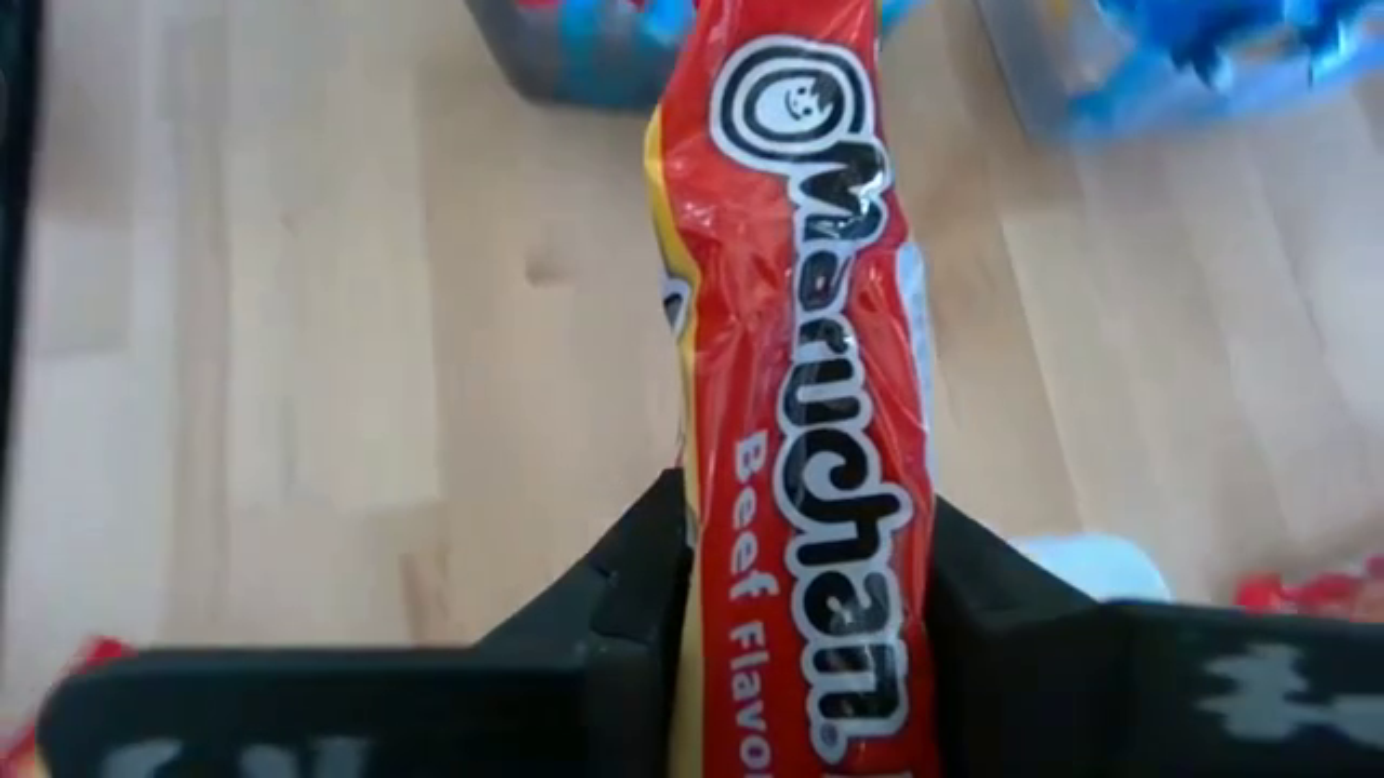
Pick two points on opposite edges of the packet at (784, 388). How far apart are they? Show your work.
Actual size ≈ 2.5 cm
Edges: (683, 393), (925, 383)
Apparent size = √((925 − 683)² + (393 − 383)²) = 242 px
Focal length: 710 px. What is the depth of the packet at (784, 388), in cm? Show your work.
Depth = focal length × actual size ÷ apparent size = 710 × 2.5 ÷ 242 = 7.3 cm
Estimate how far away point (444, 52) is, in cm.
36.0
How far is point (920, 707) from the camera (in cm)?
6.6
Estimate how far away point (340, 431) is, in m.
0.311
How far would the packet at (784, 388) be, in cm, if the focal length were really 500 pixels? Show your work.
Depth = focal length × actual size ÷ apparent size = 500 × 2.5 ÷ 242 = 5.2 cm
